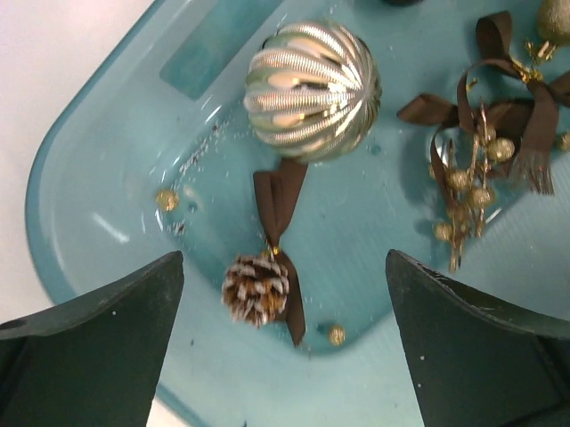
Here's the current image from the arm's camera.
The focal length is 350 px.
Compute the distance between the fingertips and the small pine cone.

6.8 cm

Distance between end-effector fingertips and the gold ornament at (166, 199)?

12.3 cm

